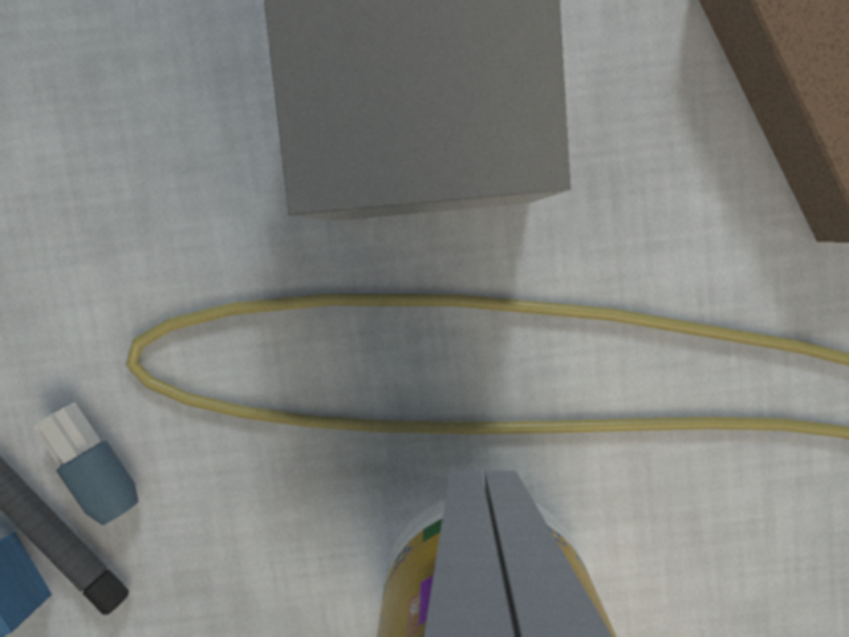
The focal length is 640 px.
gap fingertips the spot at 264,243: 4.0in
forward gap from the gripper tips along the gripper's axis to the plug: 1.6in
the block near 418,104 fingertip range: 3.4in
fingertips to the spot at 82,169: 6.0in
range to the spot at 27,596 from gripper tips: 6.2in
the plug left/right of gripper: left
